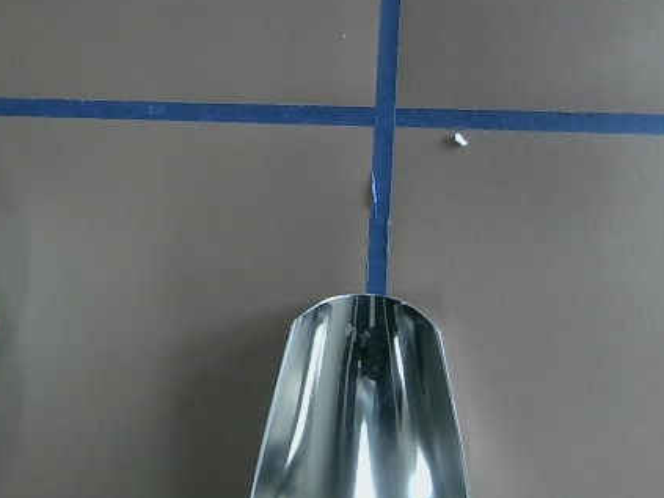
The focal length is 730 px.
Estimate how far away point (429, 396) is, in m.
0.338
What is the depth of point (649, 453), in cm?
34.1
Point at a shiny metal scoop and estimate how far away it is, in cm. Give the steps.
Pixel: (361, 462)
Edge pixels: (267, 426), (456, 426)
Size in pixels = 456 - 267 = 189 px
Actual size: about 8.6 cm
Distance from the camera = focal length * actual size / size in pixels = 730 * 8.6 / 189 = 33.2 cm
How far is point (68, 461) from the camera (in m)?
0.373
